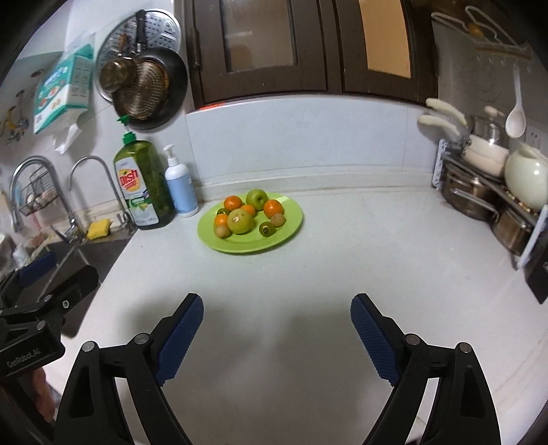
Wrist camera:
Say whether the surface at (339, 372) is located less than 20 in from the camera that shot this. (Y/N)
Y
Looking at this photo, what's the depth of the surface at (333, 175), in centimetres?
53.4 cm
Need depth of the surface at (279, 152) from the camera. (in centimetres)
50.8 cm
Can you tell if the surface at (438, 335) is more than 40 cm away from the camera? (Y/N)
N
